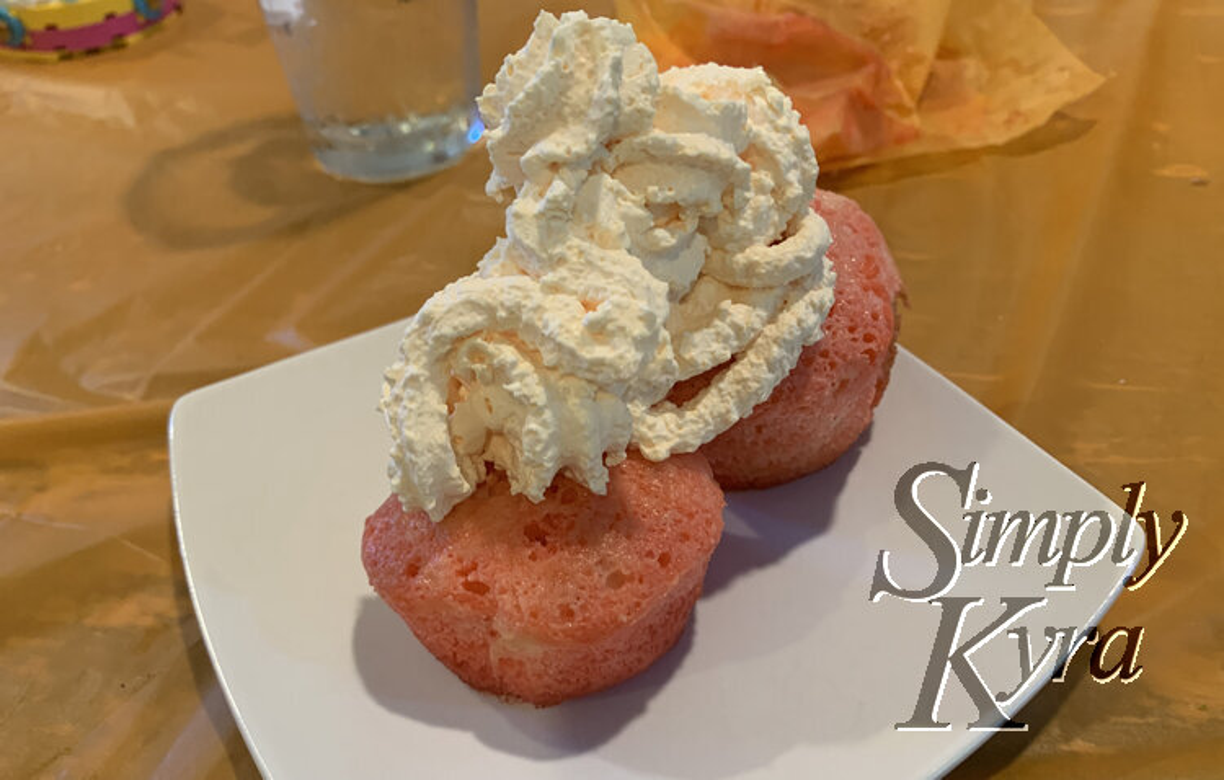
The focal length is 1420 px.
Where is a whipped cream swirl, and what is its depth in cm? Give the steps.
Pixel: (612, 271)
Edges: (441, 516), (749, 70)
Span in the image = √((749 - 441)² + (516 - 70)²) = 542 px
Real span ≈ 9.9 cm
Depth = focal length · real span / span in the image = 1420 · 9.9 / 542 = 25.9 cm
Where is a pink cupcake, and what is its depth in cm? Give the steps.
Pixel: (821, 366)
Edges: (759, 487), (883, 239)
Span in the image = √((883 - 759)² + (487 - 239)²) = 277 px
Real span ≈ 5.9 cm
Depth = focal length · real span / span in the image = 1420 · 5.9 / 277 = 30.2 cm
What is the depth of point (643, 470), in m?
0.267
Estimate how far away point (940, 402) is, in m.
0.321
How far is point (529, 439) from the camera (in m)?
0.245
